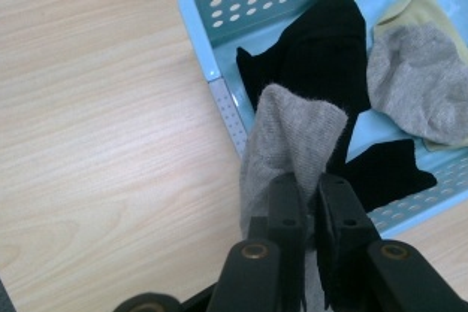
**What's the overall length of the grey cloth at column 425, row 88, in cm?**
12.0 centimeters

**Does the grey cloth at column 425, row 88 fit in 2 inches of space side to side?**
No

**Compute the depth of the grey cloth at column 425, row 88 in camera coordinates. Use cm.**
29.1 centimeters

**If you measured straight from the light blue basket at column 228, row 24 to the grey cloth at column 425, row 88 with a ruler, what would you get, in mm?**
182 millimeters

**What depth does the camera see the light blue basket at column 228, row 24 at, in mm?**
271 millimeters

